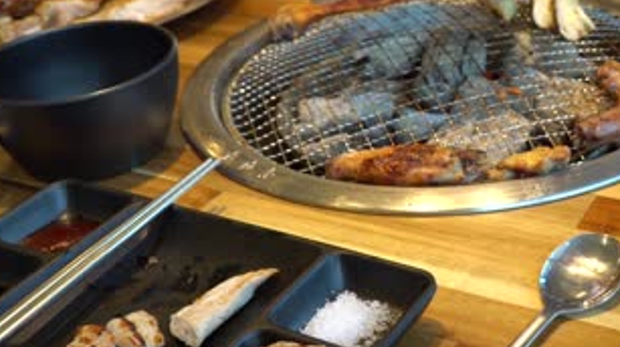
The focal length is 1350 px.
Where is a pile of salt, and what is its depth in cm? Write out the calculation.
Pixel: (350, 321)
Edge pixels: (301, 329), (398, 315)
Size in the image = √((398 − 301)² + (329 − 315)²) = 98 px
Physical size ≈ 4.9 cm
Depth = focal length × physical size / size in the image = 1350 × 4.9 / 98 = 67.5 cm
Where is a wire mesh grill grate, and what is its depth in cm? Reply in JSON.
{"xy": [388, 67], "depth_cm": 91.9}
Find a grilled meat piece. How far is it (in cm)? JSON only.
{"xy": [360, 3], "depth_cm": 93.3}
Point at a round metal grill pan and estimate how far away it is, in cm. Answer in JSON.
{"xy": [388, 63], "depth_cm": 92.3}
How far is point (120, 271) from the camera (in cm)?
72.2
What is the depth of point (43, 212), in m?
0.742
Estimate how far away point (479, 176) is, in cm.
77.9
